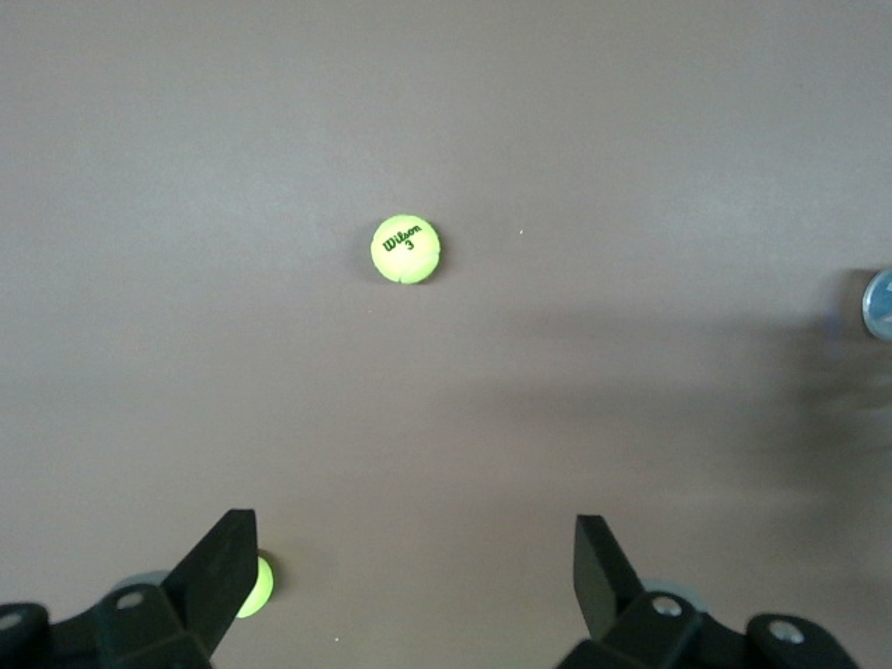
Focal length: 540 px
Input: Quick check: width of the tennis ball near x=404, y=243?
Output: 6.7 centimetres
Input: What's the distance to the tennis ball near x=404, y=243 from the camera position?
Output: 52.1 centimetres
